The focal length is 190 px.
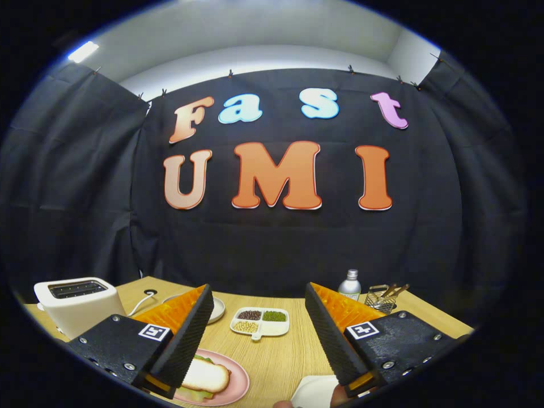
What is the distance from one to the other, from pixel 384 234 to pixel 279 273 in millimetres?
483

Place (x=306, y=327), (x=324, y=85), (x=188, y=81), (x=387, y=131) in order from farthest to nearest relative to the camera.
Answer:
(x=188, y=81) > (x=324, y=85) > (x=387, y=131) > (x=306, y=327)

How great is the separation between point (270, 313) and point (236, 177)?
636mm

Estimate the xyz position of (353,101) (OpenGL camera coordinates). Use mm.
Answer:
(453, 643, -793)

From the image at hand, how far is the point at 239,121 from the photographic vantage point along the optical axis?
867 mm

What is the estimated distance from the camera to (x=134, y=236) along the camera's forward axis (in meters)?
0.888

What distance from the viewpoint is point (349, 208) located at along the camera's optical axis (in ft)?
2.324

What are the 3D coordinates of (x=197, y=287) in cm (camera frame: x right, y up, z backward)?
(-37.1, -47.9, -79.7)

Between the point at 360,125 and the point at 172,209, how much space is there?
107.1 cm

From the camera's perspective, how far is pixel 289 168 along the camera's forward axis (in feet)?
2.518

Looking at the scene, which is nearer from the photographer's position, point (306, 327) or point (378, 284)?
point (306, 327)

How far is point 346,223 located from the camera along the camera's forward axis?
0.701 m

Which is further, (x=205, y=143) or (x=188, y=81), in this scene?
(x=188, y=81)

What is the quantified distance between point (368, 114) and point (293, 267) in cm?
93.0

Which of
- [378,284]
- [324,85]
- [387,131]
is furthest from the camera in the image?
[324,85]

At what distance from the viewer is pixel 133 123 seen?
95.5 cm

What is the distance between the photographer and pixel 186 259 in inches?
32.33

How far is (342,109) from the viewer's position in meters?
0.790

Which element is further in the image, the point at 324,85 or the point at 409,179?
the point at 324,85

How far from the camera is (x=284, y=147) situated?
793 millimetres

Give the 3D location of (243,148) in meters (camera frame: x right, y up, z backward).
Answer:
(-0.126, 0.297, -0.818)

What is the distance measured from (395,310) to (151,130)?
1.688m

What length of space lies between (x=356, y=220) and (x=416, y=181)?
40.2cm
